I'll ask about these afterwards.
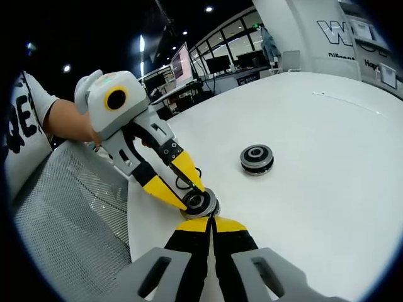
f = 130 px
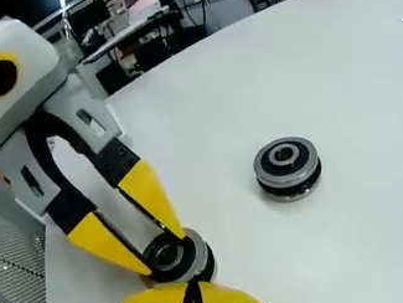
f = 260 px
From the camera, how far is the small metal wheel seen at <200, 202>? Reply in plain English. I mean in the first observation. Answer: About 12.9 cm.
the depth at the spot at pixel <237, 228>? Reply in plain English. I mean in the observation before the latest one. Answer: I'd say 8.5 cm.
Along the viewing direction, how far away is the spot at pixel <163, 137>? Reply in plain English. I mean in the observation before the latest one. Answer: It's roughly 14.8 cm from the lens.
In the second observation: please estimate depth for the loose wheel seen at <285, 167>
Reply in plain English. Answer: Its depth is about 15.2 cm.
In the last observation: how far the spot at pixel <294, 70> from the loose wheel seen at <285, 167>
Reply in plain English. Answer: 18.7 cm or so.
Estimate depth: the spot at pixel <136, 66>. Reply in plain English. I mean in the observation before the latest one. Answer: Estimated at 346.7 cm.
